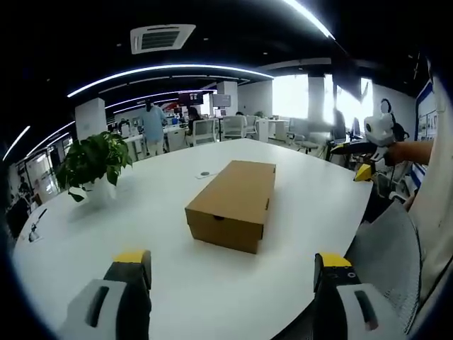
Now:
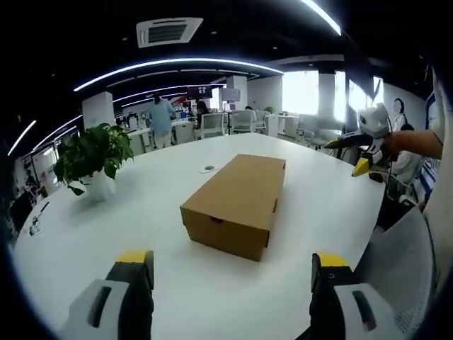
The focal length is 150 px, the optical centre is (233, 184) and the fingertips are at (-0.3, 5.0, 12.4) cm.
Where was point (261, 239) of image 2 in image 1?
[256, 233]
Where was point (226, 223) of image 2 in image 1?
[226, 220]
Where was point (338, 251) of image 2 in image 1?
[331, 246]
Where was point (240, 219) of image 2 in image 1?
[238, 216]
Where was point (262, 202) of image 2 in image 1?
[256, 201]
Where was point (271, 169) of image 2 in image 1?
[263, 174]
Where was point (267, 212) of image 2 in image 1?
[261, 209]
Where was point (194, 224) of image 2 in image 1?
[197, 223]
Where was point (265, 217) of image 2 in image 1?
[260, 213]
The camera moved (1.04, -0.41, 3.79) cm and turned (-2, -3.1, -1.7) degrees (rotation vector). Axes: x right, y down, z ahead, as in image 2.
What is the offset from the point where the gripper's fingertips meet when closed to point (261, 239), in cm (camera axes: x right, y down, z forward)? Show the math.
Match in image 1: (256, 233)
Lens distortion: too large to triangulate
Depth ≈ 20.8 cm
Right of the camera ≈ 4.1 cm
Down from the camera ≈ 8.1 cm
From the fingertips = (right, down, depth) - fingertips = (4.1, 8.1, 20.8) - (-0.3, 5.0, 12.4) = (4.4, 3.1, 8.4) cm
Between the fingers? no
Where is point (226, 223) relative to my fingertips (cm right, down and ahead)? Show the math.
Match in image 1: (226, 220)
Lens distortion: small
Without the rotation = (226, 220) rotated by (2, 3.1, 1.7) degrees = (233, 214)
Shift in y = 214 - 223 = -9 px, too small to triangulate
Depth ≈ 21.9 cm
Right of the camera = (x - centre x) · depth / focal length = (226 - 233) · 21.9 / 150 = -1.0 cm
Down from the camera = (y - centre y) · depth / focal length = (223 - 184) · 21.9 / 150 = 5.7 cm
From the fingertips = (right, down, depth) - fingertips = (-1.0, 5.7, 21.9) - (-0.3, 5.0, 12.4) = (-0.7, 0.7, 9.5) cm
Between the fingers? no
